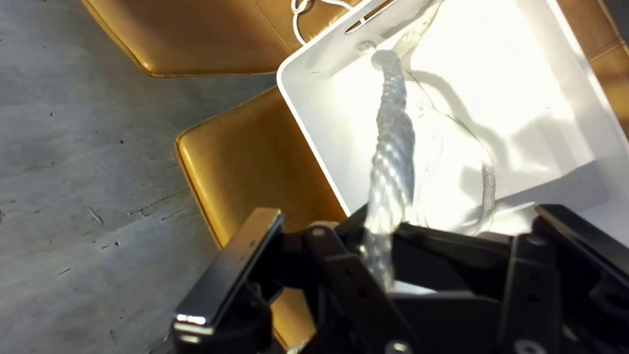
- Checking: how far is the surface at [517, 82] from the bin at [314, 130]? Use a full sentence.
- The estimated distance from the bin at [314, 130] to the surface at [517, 82] is 28.9 cm.
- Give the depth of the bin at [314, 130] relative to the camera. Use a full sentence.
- The bin at [314, 130] has a depth from the camera of 48.7 cm.
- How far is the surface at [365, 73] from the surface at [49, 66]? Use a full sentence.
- A straight line from the surface at [365, 73] to the surface at [49, 66] would be 44.4 cm long.
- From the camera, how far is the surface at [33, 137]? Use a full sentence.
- The surface at [33, 137] is at a depth of 42.2 cm.
